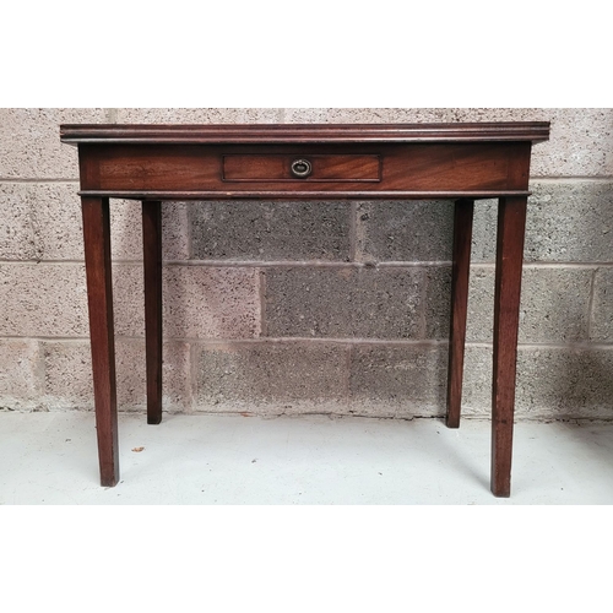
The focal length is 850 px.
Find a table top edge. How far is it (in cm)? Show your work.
Location: (307, 133)
Opposite edges: (60, 133), (546, 133)
Span in pixels = 546 - 60 = 486 px
Actual span ≈ 92.0 cm
Depth = focal length · actual span / span in pixels = 850 · 92.0 / 486 = 160.9 cm
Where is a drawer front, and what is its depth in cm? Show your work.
Location: (302, 168)
Opposite edges: (223, 168), (380, 168)
Span in pixels = 380 - 223 = 157 px
Actual span ≈ 30.3 cm
Depth = focal length · actual span / span in pixels = 850 · 30.3 / 157 = 164.0 cm
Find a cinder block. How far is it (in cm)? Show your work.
Location: (365, 115)
Opposite edges: (282, 115), (453, 115)
Span in pixels = 453 - 282 = 171 px
Actual span ≈ 41.2 cm
Depth = focal length · actual span / span in pixels = 850 · 41.2 / 171 = 204.8 cm
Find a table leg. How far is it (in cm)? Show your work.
Location: (506, 338)
Opposite edges: (499, 495), (514, 196)
Span in pixels = √((514 - 499)² + (495 - 196)²) = 299 px
Actual span ≈ 60.3 cm
Depth = focal length · actual span / span in pixels = 850 · 60.3 / 299 = 171.4 cm
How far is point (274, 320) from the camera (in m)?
2.167
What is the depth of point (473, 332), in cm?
215.3
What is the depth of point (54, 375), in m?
2.223
